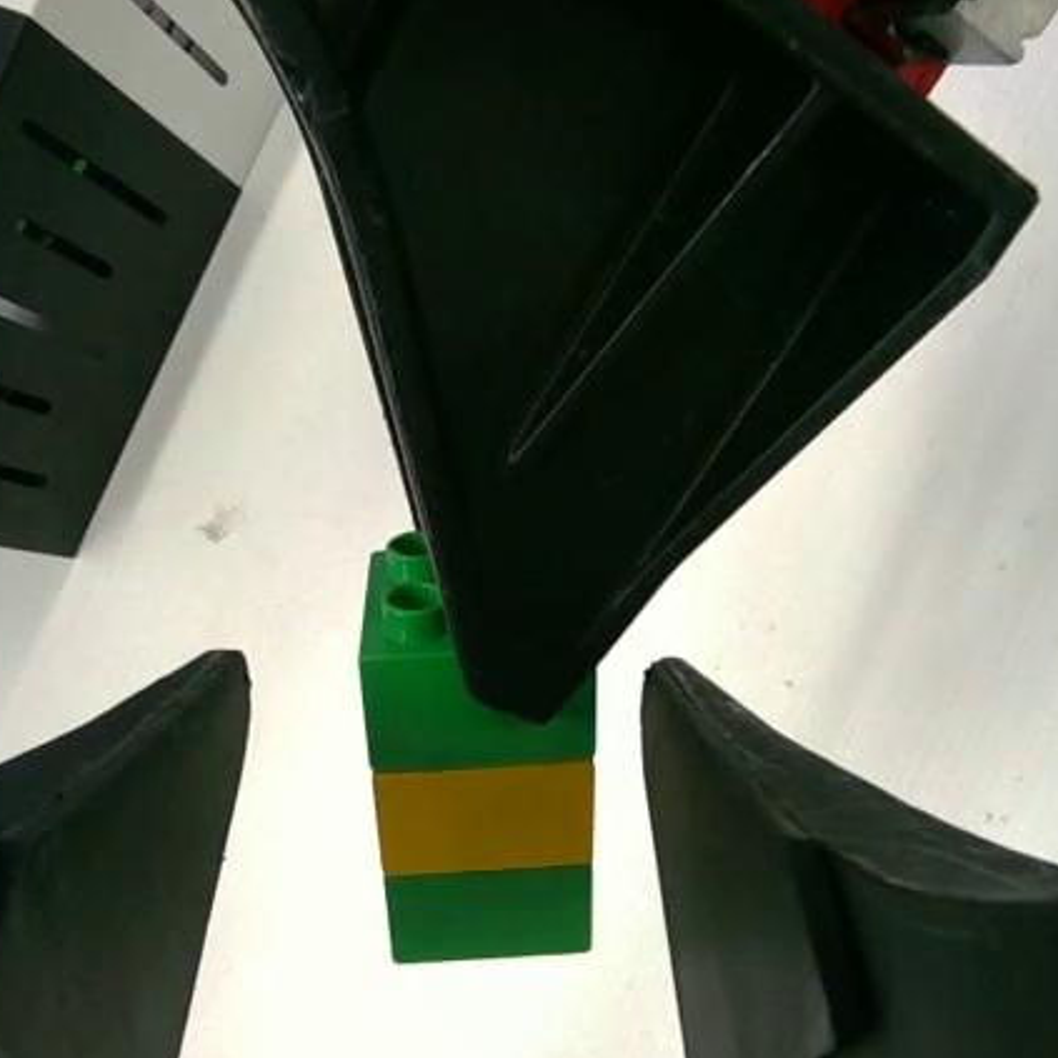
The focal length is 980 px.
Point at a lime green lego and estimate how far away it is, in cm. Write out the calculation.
Pixel: (473, 914)
Endpoints: (387, 921), (592, 909)
Span in the image = √((592 − 387)² + (921 − 909)²) = 205 px
Actual span ≈ 3.1 cm
Depth = focal length × actual span / span in the image = 980 × 3.1 / 205 = 14.8 cm
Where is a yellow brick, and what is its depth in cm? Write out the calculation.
Pixel: (486, 819)
Endpoints: (379, 825), (591, 812)
Span in the image = √((591 − 379)² + (825 − 812)²) = 212 px
Actual span ≈ 3.0 cm
Depth = focal length × actual span / span in the image = 980 × 3.0 / 212 = 13.9 cm
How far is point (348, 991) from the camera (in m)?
0.382
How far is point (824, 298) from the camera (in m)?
0.100
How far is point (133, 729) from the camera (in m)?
0.110
